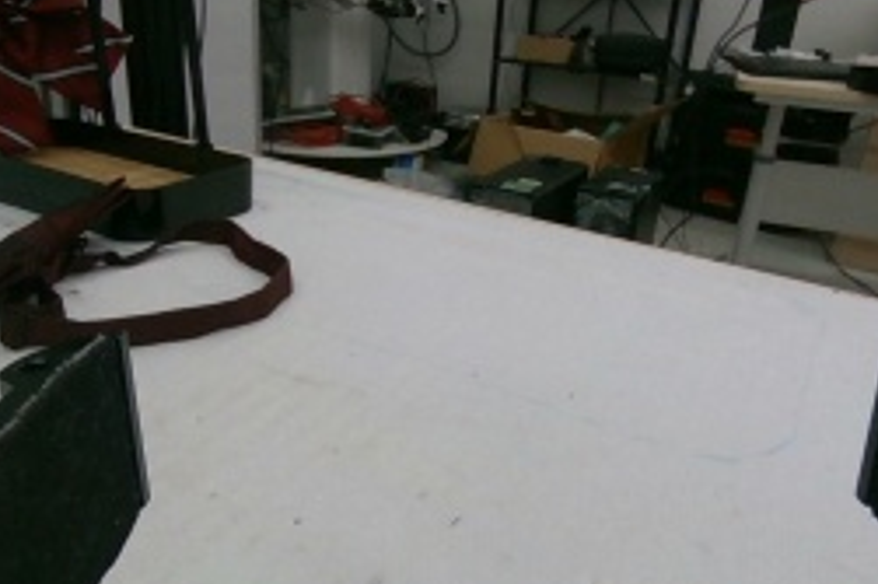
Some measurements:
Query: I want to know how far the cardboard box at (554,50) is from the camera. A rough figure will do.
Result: 296 centimeters.
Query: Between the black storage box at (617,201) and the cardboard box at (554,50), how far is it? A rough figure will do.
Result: I get 146 centimeters.
